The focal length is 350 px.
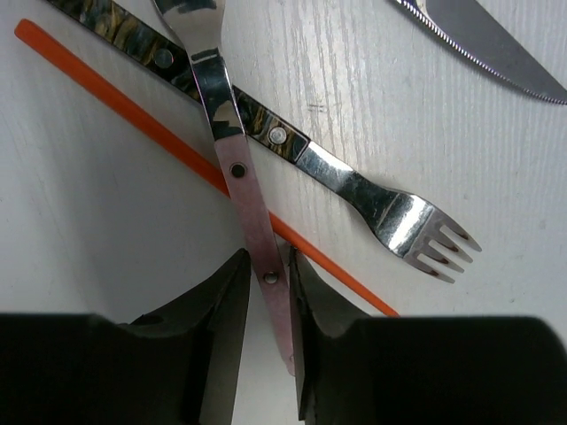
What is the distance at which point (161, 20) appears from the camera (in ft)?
0.388

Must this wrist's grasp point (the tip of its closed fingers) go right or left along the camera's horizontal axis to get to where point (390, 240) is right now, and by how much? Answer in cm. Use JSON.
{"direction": "right", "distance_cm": 5.2}

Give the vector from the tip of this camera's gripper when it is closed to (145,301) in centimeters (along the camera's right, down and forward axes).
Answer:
(-5.4, 2.0, 0.2)

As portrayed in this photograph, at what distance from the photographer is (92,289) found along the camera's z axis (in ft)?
0.482

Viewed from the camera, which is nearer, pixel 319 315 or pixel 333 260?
pixel 319 315

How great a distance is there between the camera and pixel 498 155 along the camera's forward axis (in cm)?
14.8

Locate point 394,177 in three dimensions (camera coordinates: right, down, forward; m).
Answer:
(0.047, -0.017, 0.146)

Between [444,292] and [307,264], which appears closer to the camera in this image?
[307,264]

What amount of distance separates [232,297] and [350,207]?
0.214 feet

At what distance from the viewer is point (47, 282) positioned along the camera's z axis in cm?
14.4

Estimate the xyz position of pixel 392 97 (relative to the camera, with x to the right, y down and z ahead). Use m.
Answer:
(0.042, -0.047, 0.136)

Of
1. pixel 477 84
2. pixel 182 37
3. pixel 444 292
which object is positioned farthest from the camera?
pixel 444 292

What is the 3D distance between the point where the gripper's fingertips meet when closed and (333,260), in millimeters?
29

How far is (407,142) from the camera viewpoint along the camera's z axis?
14.2cm

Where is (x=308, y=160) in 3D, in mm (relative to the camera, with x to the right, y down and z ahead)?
(10, -23, 137)

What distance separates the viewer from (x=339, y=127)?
0.449 feet

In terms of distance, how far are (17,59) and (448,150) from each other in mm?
165

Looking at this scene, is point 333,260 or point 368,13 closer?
point 368,13

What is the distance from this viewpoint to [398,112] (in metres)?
0.138

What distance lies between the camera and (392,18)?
12.6 cm

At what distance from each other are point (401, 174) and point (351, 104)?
0.120ft

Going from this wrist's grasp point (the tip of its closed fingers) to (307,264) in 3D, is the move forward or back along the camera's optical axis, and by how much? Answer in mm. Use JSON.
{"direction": "back", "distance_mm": 25}

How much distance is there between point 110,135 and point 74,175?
21 mm

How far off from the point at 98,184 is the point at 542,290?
0.213 meters

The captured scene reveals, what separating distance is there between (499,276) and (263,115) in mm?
137

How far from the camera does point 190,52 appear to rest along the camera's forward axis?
0.383 ft

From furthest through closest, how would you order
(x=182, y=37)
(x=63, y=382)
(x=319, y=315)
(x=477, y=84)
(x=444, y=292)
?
1. (x=444, y=292)
2. (x=477, y=84)
3. (x=182, y=37)
4. (x=319, y=315)
5. (x=63, y=382)
